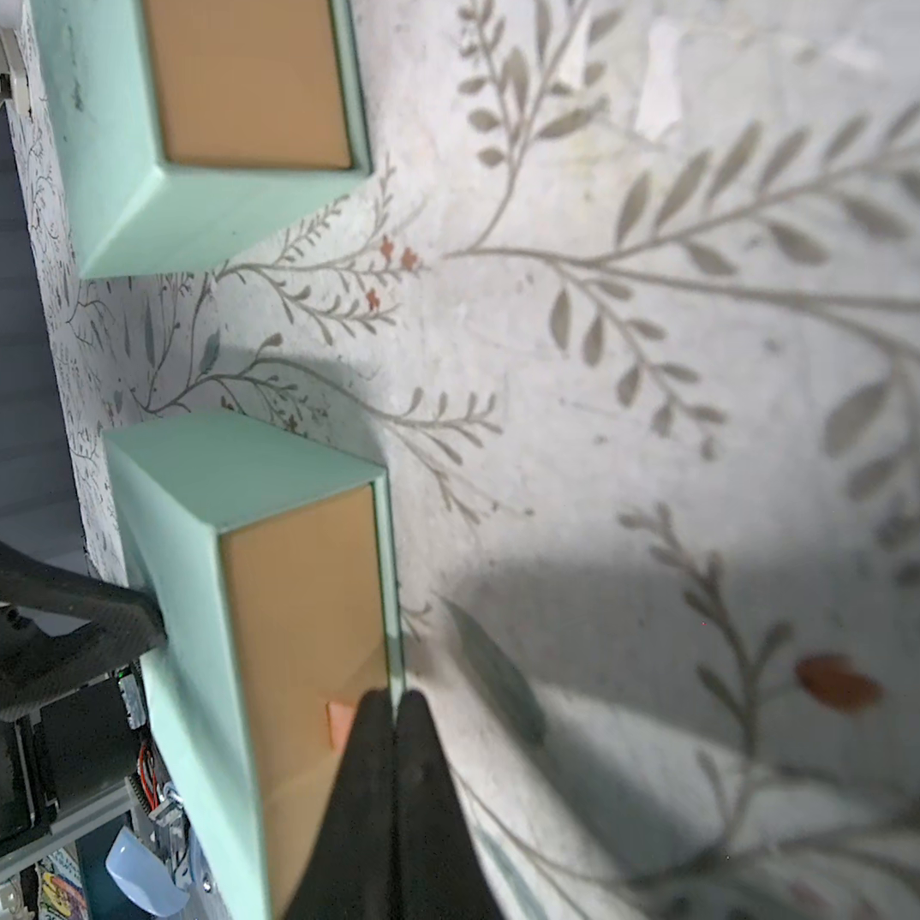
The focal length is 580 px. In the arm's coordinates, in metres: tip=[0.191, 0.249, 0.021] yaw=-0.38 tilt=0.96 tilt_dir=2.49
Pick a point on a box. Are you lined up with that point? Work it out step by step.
Box: pixel (251, 515)
Spot straight below the gripper: (467, 688)
Gap right in the image ≈ -0.026 m
Gap up in the image ≈ 0.030 m
Image right, in the arm's axes = (cos(yaw), sin(yaw)) = (cos(-0.38), sin(-0.38)) = (0.929, -0.371)
Image up, in the arm's axes = (-sin(yaw), cos(yaw)) = (0.371, 0.929)
Move = gap right · image right + gap up · image up = -0.026 · (0.929, -0.371) + 0.030 · (0.371, 0.929) = (-0.013, 0.038) m
Target = tip + move = (0.191, 0.249) + (-0.013, 0.038) = (0.178, 0.287) m
Length of the move = √((-0.013)² + 0.038²) = 0.040 m
Lined up (within 0.02 m)? 0.040 ≥ 0.02, so no
